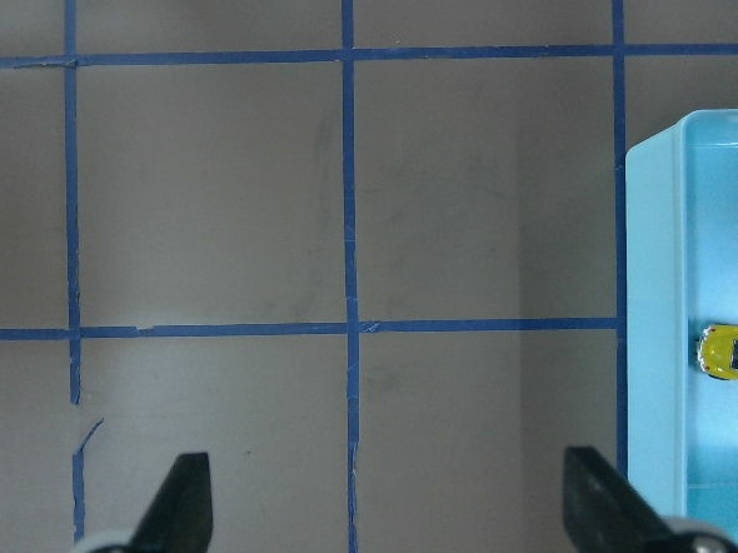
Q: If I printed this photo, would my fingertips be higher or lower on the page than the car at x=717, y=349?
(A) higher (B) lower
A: (B) lower
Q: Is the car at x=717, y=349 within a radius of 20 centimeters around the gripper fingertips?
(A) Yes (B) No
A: (B) No
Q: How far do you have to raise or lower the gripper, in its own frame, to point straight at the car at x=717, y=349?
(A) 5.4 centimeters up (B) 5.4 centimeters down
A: (B) 5.4 centimeters down
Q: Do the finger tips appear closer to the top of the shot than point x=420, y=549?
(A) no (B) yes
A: (B) yes
